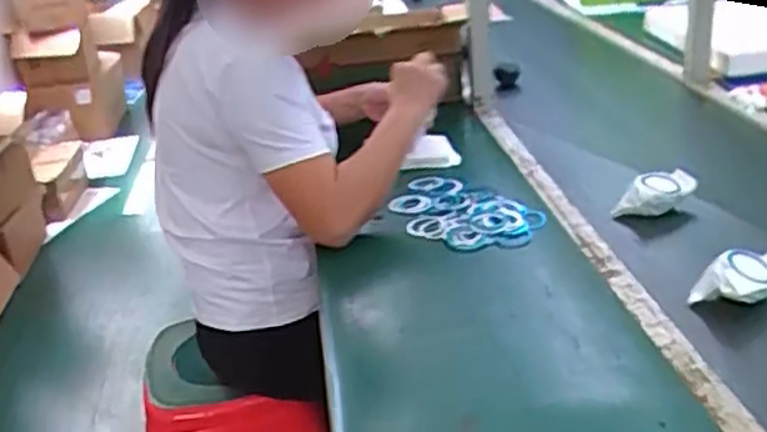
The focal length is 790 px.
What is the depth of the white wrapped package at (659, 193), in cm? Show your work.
Edges: (610, 213), (696, 179)
True size: about 13.3 cm
Size in the image = sqrt((696 - 610)^2 + (213 - 179)^2) = 92 px
Distance = focal length * true size / size in the image = 790 * 13.3 / 92 = 114.2 cm
